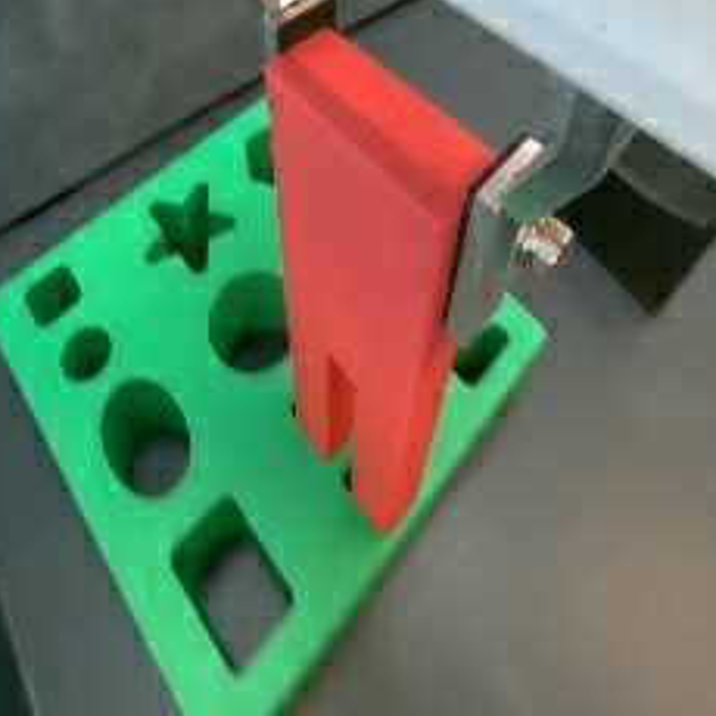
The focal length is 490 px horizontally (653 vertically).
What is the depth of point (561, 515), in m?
0.286
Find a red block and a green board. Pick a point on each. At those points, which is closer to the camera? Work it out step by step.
Red block: pixel (372, 179), depth ≈ 11.7 cm
Green board: pixel (147, 325), depth ≈ 27.1 cm
Comparison: 11.7 < 27.1
Closer: red block
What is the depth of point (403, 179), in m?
0.112
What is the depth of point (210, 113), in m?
0.416
